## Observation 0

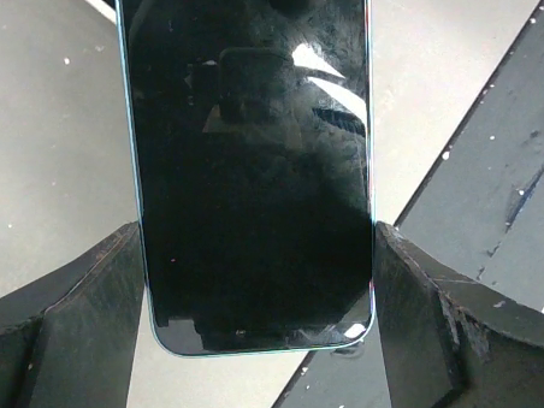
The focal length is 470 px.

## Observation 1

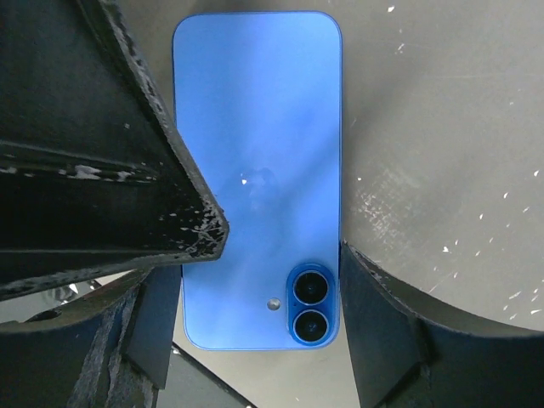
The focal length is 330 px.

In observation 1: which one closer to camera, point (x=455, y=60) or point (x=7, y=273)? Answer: Point (x=7, y=273)
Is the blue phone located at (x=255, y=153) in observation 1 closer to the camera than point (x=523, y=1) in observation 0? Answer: Yes
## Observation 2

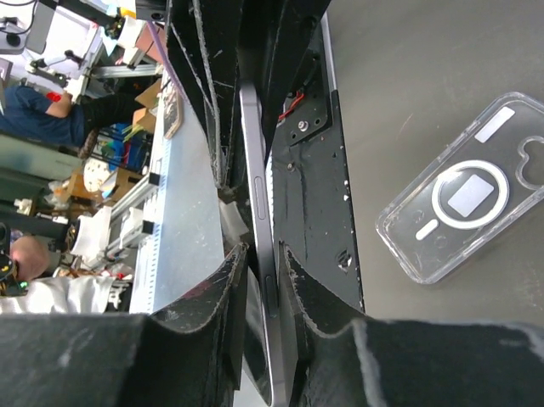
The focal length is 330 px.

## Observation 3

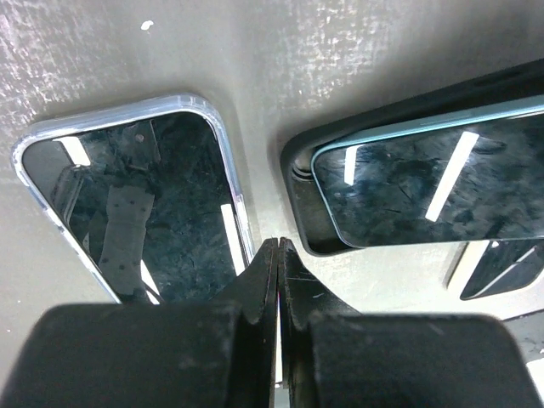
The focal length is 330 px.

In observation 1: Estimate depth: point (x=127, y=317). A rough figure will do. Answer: 8 cm
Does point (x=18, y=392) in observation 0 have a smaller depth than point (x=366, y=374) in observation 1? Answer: Yes
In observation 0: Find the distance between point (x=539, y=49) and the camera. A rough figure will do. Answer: 29 cm
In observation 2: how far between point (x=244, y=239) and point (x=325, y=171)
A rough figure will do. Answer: 25 cm
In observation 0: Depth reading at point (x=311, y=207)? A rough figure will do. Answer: 14 cm
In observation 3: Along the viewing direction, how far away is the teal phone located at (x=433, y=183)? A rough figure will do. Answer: 14 cm
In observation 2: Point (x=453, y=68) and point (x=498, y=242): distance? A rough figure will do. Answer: 16 cm
